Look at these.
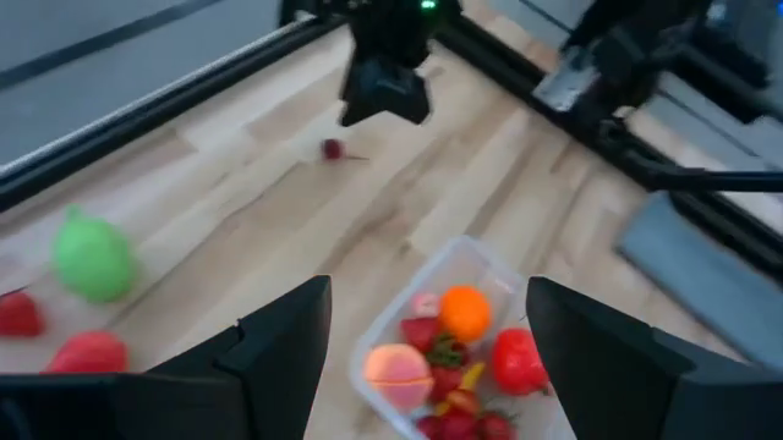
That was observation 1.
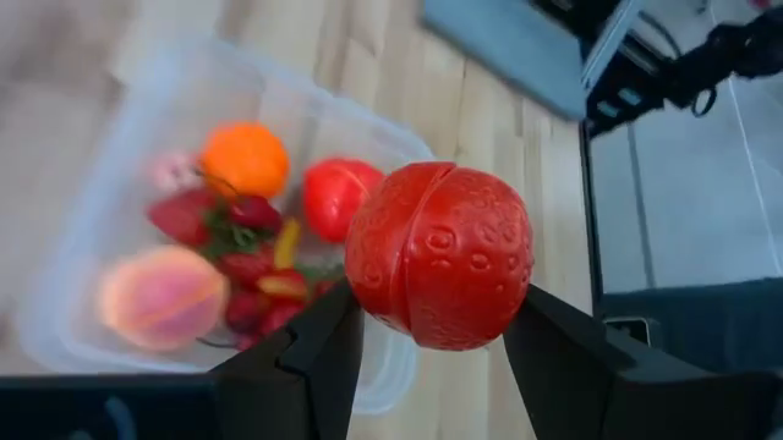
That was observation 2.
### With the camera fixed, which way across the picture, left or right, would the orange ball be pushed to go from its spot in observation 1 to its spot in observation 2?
left

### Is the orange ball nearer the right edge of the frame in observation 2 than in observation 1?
no

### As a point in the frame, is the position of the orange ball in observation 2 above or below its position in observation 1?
above

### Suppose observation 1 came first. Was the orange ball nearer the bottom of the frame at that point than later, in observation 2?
yes

